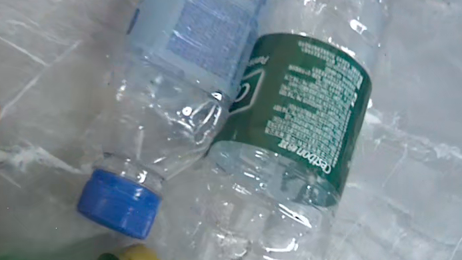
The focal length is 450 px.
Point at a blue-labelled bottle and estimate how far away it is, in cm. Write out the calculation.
Position in the image: (191, 35)
Endpoints: (126, 36), (238, 79)
Size in the image = sqrt((238 - 126)**2 + (79 - 36)**2) = 120 px
True size ~ 5.0 cm
Depth = focal length * true size / size in the image = 450 * 5.0 / 120 = 18.8 cm
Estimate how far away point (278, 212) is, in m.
0.18
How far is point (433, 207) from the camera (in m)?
0.27
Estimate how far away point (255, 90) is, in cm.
19.7
